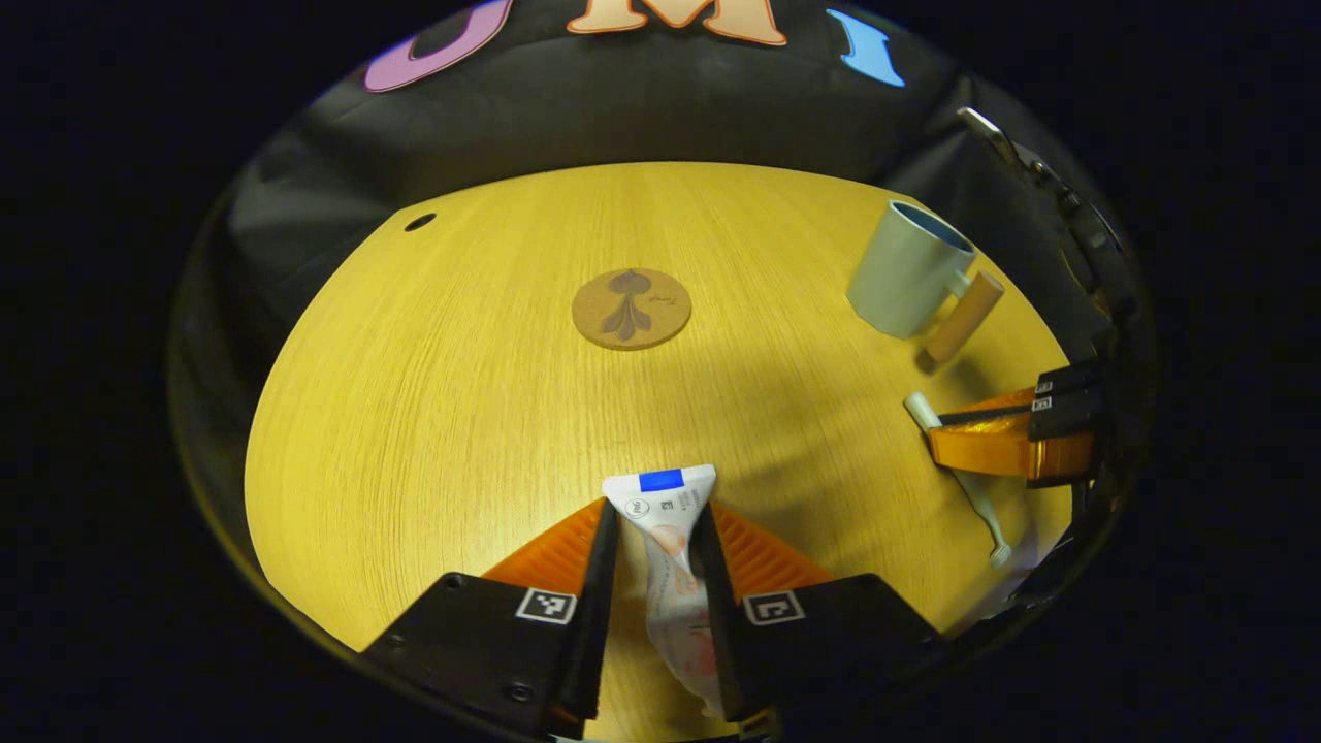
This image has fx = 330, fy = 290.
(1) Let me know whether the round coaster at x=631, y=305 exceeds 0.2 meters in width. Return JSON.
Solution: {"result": false}
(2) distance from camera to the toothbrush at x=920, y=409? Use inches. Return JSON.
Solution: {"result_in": 5.8}
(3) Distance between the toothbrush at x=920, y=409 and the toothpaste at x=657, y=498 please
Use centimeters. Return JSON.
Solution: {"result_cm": 15.8}
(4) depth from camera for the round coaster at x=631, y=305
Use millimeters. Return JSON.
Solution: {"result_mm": 199}
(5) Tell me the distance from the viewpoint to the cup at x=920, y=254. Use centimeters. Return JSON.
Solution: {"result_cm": 13.6}
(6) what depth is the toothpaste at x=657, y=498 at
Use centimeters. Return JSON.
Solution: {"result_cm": 13.1}
